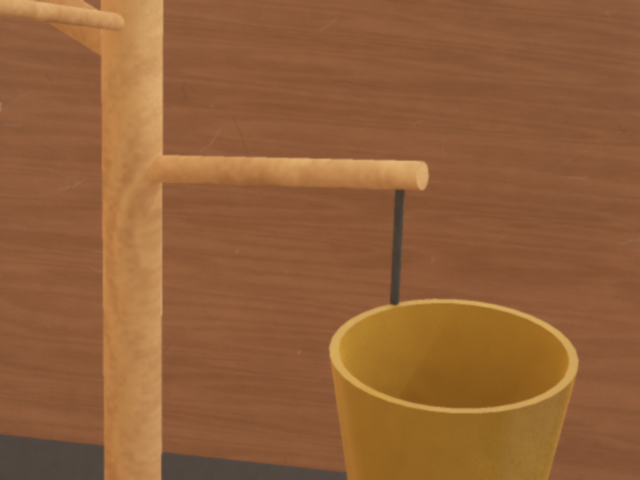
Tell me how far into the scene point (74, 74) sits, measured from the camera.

1.33 m

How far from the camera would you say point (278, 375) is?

1.38 m

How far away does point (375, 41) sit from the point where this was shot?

1.29 m

